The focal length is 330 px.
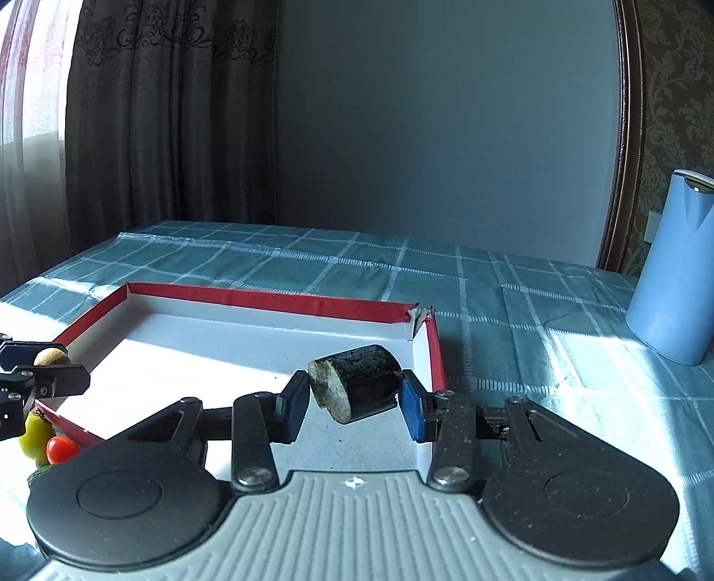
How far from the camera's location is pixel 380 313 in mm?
296

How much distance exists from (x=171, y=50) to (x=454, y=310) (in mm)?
1066

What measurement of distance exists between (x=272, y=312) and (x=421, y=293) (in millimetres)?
181

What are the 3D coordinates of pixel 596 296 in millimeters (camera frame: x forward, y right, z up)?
(414, 373, 2)

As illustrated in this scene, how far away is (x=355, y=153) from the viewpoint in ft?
3.668

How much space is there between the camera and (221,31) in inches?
33.35

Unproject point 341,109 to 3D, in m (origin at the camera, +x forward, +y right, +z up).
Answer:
(1.071, -0.046, 0.680)

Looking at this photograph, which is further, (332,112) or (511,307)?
(332,112)

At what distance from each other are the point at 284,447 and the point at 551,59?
1.126 m

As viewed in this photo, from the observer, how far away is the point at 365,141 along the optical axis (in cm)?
108.2

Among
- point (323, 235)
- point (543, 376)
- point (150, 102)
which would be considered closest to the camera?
point (543, 376)

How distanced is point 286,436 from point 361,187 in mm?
1154

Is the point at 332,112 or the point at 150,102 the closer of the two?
the point at 150,102

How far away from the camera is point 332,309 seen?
0.300 metres

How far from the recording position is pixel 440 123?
93.7cm

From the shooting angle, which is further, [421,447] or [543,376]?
[543,376]

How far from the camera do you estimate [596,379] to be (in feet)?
0.803

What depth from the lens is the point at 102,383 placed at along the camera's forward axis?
0.702ft

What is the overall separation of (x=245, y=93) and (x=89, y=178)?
0.653 meters

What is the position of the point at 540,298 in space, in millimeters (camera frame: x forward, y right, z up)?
(394, 247, 0)

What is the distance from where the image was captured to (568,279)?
0.468 metres

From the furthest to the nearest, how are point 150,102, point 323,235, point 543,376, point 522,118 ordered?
point 522,118 → point 150,102 → point 323,235 → point 543,376

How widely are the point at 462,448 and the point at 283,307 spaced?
0.256 meters
